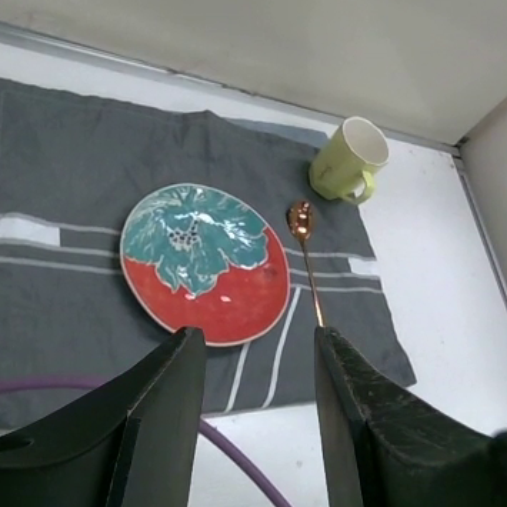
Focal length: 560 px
Q: Distance of the cup at column 346, row 166 from the lens? I need it in inches. Tell me briefly.
A: I'd say 30.5 inches.
Q: Please, the length of the cup at column 346, row 166? I need it in inches. Tell me briefly.
A: 4.9 inches.
